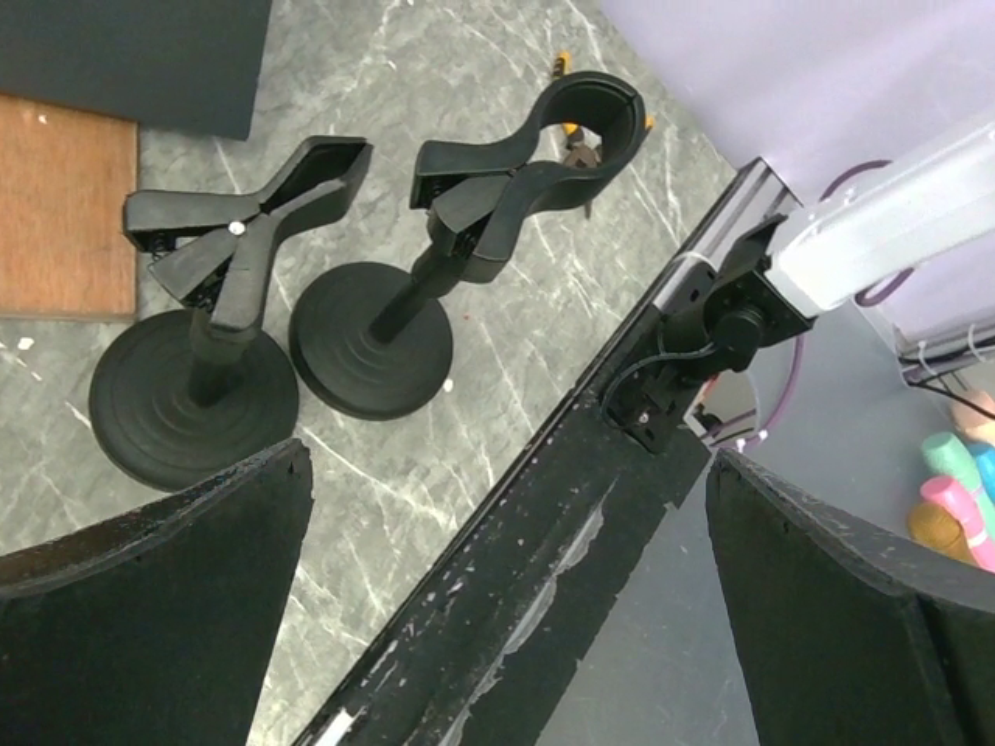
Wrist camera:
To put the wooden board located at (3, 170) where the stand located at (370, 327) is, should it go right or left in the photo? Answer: right
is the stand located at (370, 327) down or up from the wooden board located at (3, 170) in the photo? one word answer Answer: down
